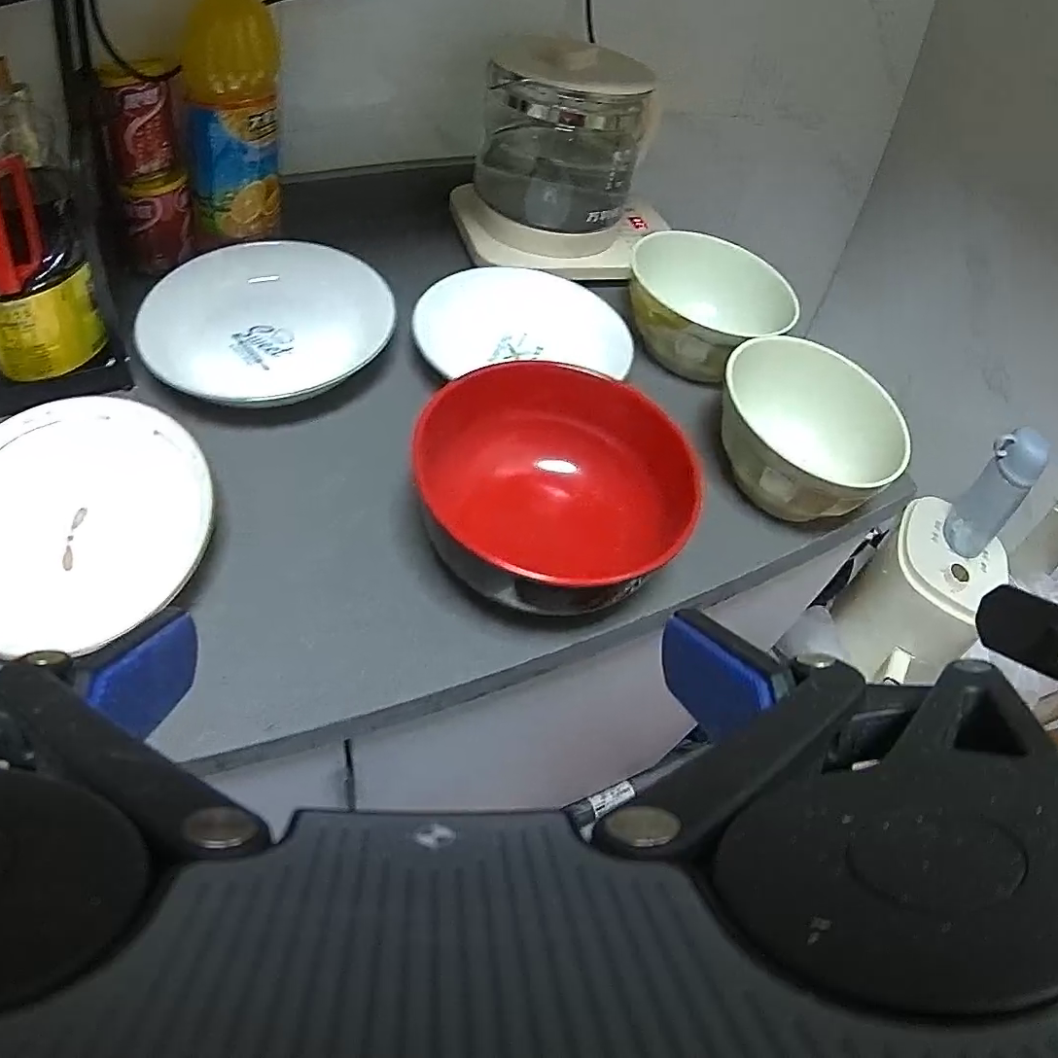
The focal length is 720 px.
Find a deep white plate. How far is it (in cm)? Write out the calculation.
Pixel: (264, 320)
Edges: (134, 337), (396, 311)
Span in the image = √((396 - 134)² + (337 - 311)²) = 263 px
True span ≈ 20.1 cm
Distance from the camera = focal length × true span / span in the image = 720 × 20.1 / 263 = 55.0 cm
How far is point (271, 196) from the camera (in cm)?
59.0
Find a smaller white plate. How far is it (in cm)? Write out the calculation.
Pixel: (522, 325)
Edges: (410, 324), (625, 322)
Span in the image = √((625 - 410)² + (324 - 322)²) = 215 px
True span ≈ 17.4 cm
Distance from the camera = focal length × true span / span in the image = 720 × 17.4 / 215 = 58.3 cm
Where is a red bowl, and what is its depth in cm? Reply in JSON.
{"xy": [556, 480], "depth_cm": 45.7}
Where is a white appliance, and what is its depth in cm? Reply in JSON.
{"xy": [926, 582], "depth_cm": 74.7}
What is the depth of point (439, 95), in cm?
66.1
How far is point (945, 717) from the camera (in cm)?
7.1
